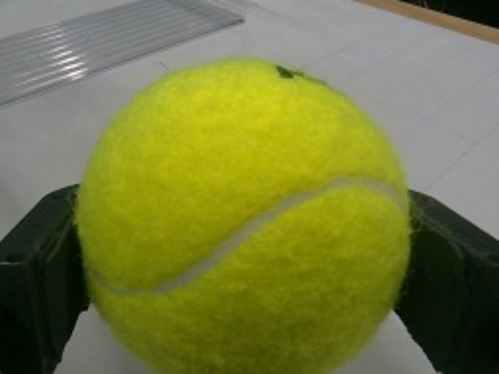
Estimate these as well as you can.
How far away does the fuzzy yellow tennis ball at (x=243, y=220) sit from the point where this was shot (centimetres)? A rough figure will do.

5 centimetres

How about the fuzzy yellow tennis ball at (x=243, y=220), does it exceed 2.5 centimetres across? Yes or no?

yes

